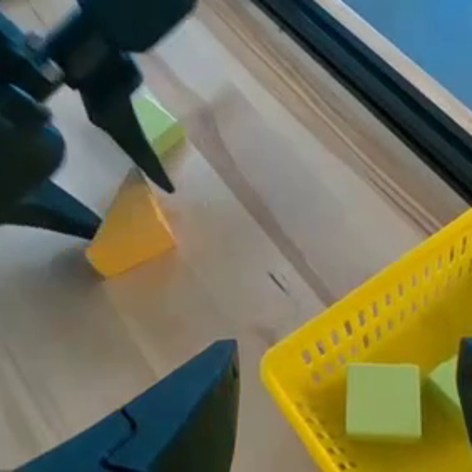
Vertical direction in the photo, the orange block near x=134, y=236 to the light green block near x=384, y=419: down.
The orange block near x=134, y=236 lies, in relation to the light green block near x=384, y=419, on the left side of it in the image.
